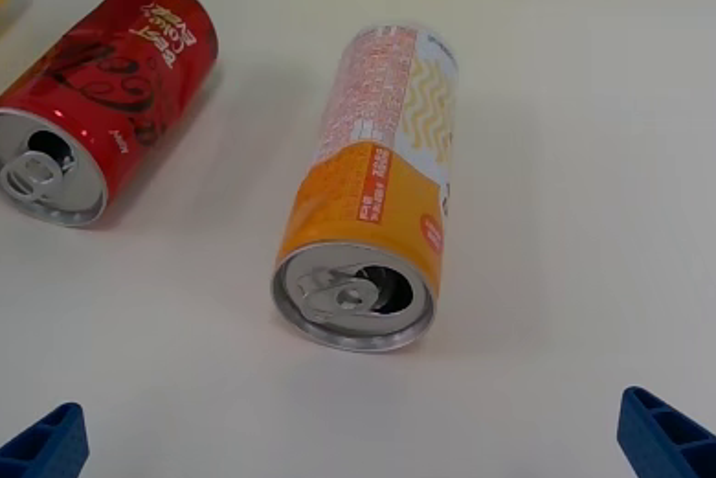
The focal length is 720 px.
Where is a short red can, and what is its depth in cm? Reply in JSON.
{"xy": [67, 138], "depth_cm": 24.1}
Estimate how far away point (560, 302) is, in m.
0.27
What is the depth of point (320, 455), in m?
0.22
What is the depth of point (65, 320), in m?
0.24
